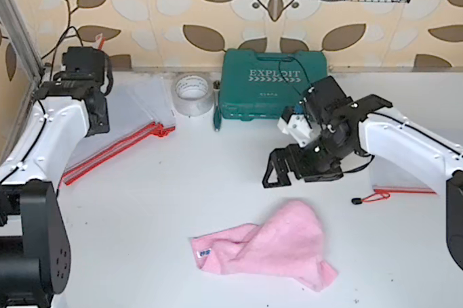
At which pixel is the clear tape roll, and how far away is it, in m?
(192, 95), 1.168 m
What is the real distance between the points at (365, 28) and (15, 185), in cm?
88.7
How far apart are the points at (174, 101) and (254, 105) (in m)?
0.188
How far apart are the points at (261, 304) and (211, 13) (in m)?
0.628
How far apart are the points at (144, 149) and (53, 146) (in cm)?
50.6
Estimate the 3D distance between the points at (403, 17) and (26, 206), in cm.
92.7
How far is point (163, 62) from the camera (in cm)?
125.5
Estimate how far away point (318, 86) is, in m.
0.812
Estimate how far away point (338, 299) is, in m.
0.903
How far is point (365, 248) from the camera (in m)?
0.937
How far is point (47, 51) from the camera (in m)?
1.237
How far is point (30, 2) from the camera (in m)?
1.113
